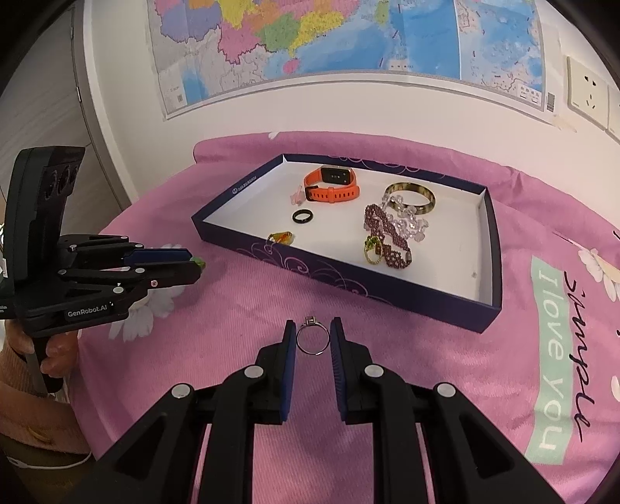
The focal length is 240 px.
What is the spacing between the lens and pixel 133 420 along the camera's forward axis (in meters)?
0.106

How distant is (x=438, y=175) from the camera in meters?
0.250

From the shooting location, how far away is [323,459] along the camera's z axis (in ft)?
0.305

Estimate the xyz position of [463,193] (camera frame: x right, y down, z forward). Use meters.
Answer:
(0.187, -0.076, 0.241)

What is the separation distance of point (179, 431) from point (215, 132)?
2.067 ft

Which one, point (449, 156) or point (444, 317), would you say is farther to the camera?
point (449, 156)

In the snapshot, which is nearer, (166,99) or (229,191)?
(229,191)

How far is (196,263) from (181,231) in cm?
15.1

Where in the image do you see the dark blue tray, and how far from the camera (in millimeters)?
(349, 281), 170 millimeters

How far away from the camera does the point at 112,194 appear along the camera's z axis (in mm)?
997

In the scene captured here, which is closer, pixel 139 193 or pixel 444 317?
pixel 444 317

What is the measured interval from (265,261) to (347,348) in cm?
13.9

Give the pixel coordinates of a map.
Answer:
(349, 39)

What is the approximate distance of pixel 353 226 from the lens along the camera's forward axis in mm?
237

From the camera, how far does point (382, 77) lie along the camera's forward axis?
0.904ft

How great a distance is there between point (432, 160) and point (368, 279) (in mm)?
254

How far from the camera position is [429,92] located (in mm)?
256

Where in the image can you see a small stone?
(313,336)

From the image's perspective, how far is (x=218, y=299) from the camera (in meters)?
0.190

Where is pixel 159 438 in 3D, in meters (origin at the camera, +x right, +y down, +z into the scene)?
(-0.046, 0.055, 0.044)
